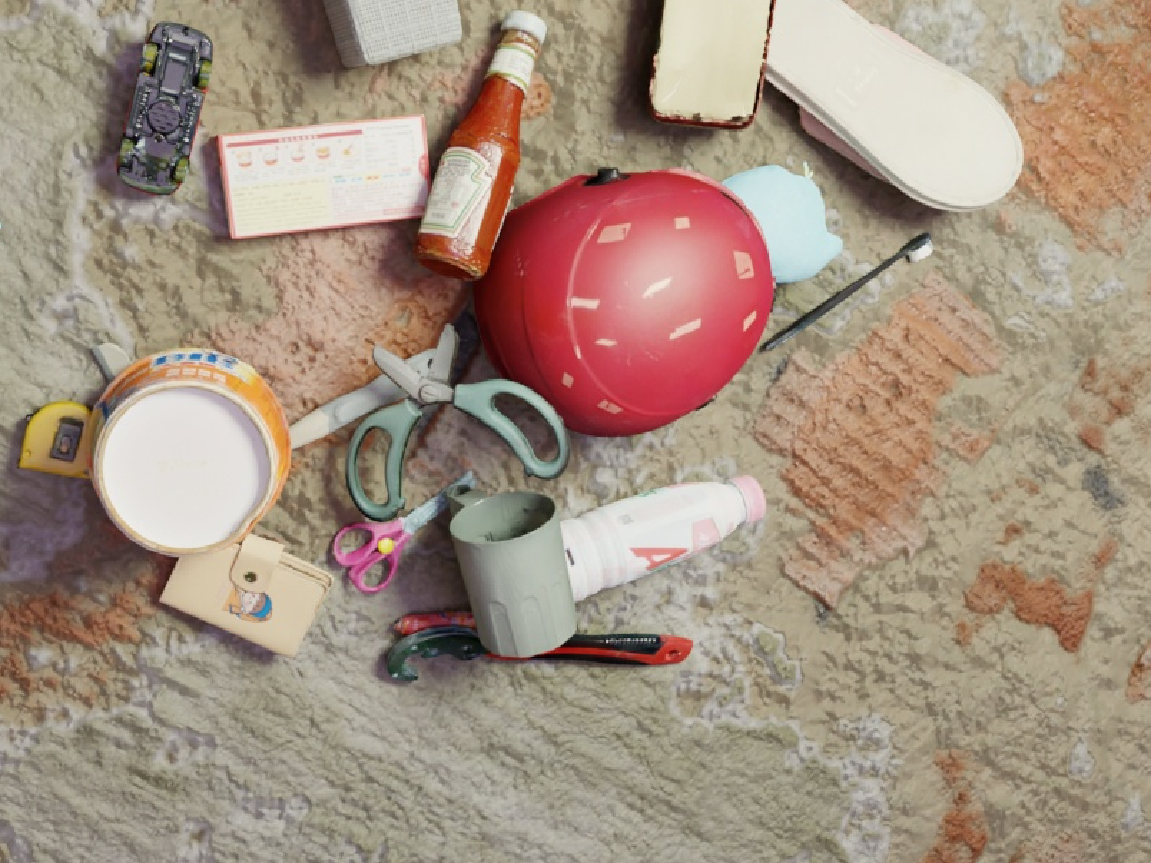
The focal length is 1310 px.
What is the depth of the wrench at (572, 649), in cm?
110.2
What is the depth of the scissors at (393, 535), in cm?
106.1
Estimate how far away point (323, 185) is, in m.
0.97
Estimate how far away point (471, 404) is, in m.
0.99
